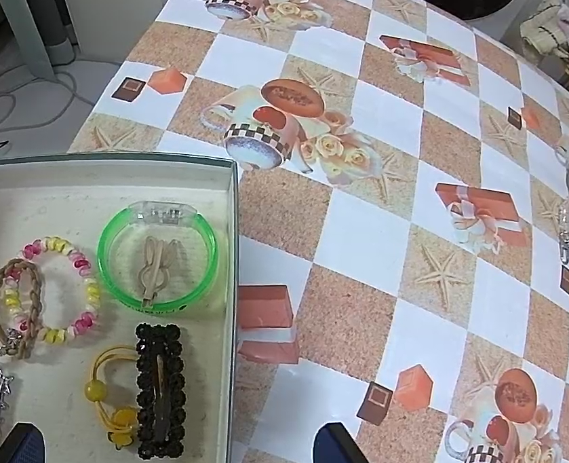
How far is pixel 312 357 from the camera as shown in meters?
0.266

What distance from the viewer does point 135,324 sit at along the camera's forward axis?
24.5cm

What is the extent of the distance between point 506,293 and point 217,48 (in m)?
0.328

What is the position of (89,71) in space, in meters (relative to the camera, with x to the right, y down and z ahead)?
(-0.509, -0.477, 1.030)

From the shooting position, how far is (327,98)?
0.360 meters

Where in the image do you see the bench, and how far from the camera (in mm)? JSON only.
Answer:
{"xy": [393, 238], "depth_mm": 316}

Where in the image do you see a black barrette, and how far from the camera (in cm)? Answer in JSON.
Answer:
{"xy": [160, 391], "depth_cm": 22.1}

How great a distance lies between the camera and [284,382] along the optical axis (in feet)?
0.841

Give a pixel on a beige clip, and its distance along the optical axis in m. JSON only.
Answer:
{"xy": [155, 269], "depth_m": 0.258}

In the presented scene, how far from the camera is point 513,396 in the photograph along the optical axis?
29.0 centimetres

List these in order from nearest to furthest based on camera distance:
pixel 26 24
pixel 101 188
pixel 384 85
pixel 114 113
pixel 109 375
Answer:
pixel 109 375 < pixel 101 188 < pixel 114 113 < pixel 384 85 < pixel 26 24

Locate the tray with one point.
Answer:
(223, 374)

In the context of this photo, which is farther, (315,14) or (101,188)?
(315,14)

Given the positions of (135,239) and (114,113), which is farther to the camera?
(114,113)

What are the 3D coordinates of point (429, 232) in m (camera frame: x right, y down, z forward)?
(0.118, -0.004, 0.327)

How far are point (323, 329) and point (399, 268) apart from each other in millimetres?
79

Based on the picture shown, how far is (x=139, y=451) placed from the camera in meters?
0.203

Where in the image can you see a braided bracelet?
[16, 299]

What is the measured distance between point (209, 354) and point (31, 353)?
11.6 centimetres

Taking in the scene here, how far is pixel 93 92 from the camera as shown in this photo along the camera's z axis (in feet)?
3.288

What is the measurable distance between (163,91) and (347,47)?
19.1 cm

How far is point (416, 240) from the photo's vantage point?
0.320m
